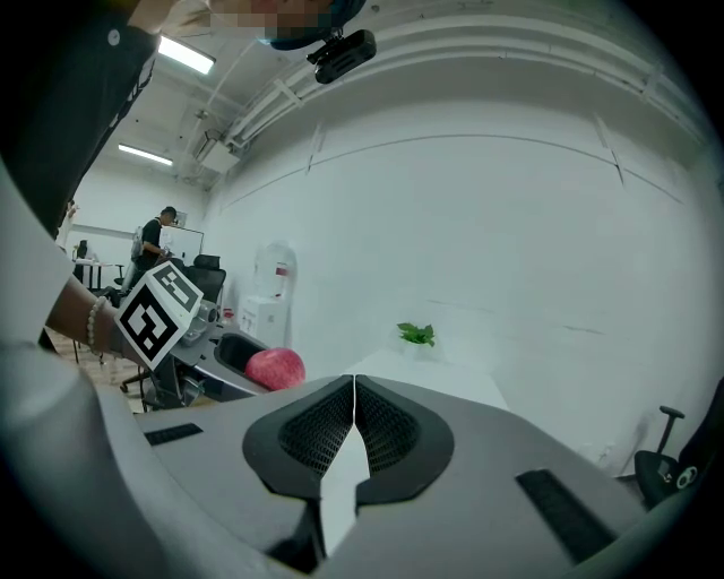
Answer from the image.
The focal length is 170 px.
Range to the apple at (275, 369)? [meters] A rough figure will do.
0.17 meters
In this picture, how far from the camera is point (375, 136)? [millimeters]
1047 millimeters
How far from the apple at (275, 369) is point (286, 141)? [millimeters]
2480 millimeters
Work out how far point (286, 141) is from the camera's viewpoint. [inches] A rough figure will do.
62 inches
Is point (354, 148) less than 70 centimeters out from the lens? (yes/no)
no
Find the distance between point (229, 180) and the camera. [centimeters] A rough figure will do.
236 centimeters
